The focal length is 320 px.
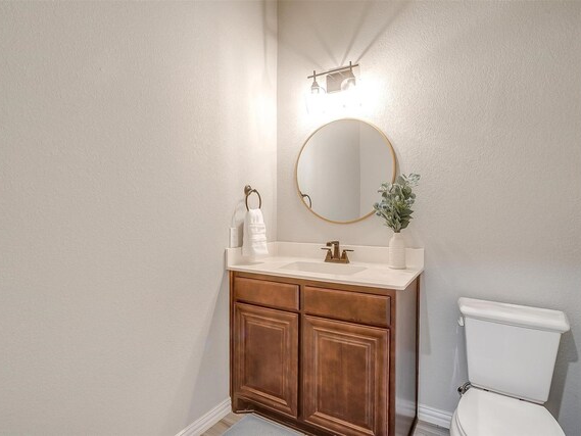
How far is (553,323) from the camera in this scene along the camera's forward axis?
1.41 metres

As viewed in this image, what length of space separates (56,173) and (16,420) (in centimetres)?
84

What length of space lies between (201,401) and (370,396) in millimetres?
914

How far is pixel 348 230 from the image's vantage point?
2172mm

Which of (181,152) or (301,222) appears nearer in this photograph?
(181,152)

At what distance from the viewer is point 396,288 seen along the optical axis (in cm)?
142

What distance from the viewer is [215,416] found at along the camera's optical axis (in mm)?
1823

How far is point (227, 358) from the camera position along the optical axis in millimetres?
1927

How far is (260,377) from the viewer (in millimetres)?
1824

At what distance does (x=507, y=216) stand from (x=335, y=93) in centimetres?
130

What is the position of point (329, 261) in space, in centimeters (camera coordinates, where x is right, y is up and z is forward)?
(25, -29, 210)

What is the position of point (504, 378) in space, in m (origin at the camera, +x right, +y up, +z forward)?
(0.99, -0.74, 1.50)

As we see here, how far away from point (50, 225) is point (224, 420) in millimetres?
1456

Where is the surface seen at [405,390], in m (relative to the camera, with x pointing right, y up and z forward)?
(0.59, -0.89, 1.66)

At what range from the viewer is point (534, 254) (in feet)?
5.46

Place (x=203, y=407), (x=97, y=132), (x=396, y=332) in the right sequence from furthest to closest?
(x=203, y=407) > (x=396, y=332) > (x=97, y=132)

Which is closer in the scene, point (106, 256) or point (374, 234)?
point (106, 256)

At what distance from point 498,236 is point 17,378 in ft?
7.16

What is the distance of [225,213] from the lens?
1921 millimetres

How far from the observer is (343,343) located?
5.13 ft

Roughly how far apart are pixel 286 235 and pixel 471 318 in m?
1.29

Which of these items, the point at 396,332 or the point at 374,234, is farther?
the point at 374,234

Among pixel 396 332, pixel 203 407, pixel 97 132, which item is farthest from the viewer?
pixel 203 407
